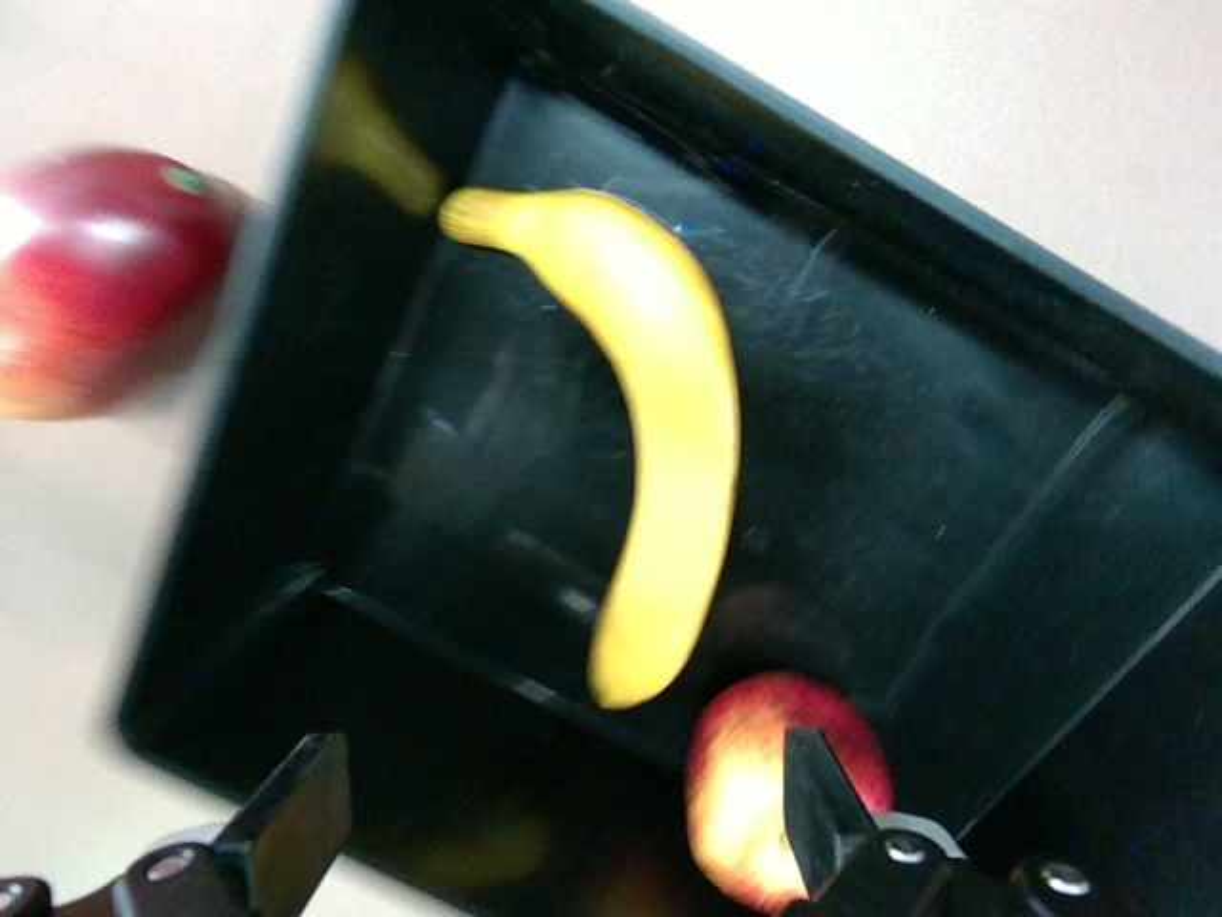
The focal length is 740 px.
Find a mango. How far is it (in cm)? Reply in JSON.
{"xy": [98, 277], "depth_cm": 21.8}
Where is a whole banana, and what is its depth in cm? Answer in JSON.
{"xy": [669, 438], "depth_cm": 23.0}
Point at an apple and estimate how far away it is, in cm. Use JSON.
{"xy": [764, 791], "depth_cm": 25.0}
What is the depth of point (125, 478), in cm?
30.1
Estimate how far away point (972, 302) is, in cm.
24.2
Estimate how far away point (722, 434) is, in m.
0.229
